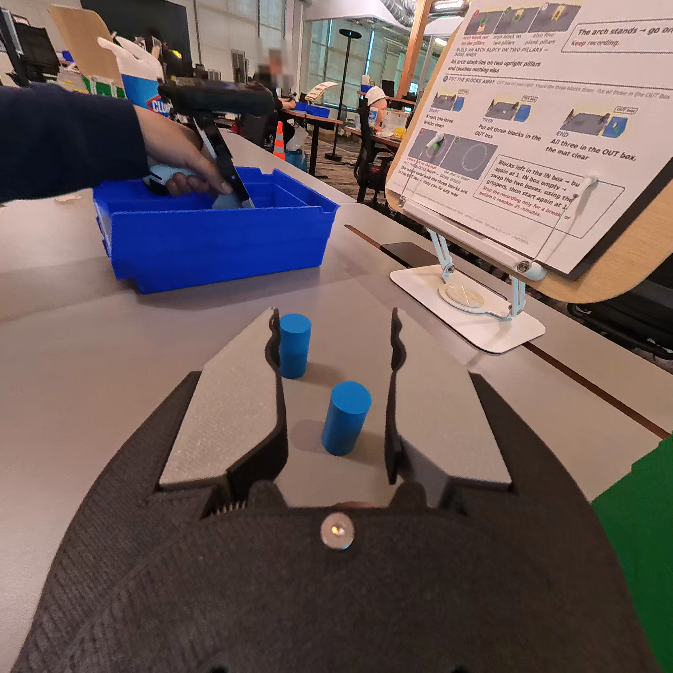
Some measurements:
Point x=612, y=237 appears at a camera distance of 24.8 centimetres.
Of point x=23, y=194 and point x=381, y=185, the one with the larger depth is point x=381, y=185.
Between point x=474, y=315 and point x=587, y=205, the nearer to the camera turns out to be point x=587, y=205.
A string stretched from point x=474, y=315 to point x=587, y=205 would measure 20.0 centimetres.
Point x=641, y=475 sits 19.3 centimetres from the camera.
Point x=137, y=424 has a depth from the camera of 22.3 centimetres.
